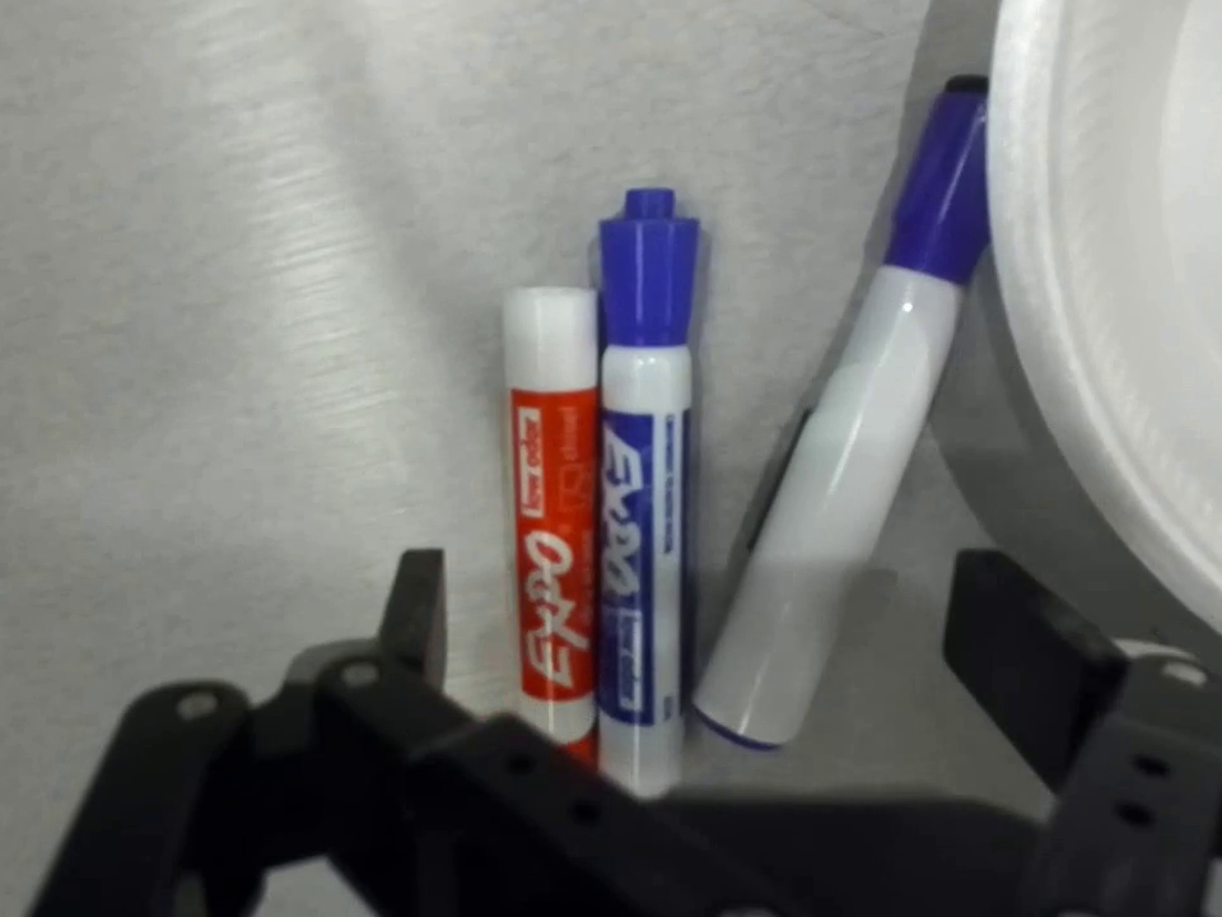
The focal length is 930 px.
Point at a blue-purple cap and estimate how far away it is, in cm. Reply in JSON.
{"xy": [943, 196], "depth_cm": 15.9}
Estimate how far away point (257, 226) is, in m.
0.191
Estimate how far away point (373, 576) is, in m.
0.207
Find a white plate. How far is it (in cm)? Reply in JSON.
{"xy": [1082, 320], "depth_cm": 15.1}
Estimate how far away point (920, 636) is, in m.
0.195
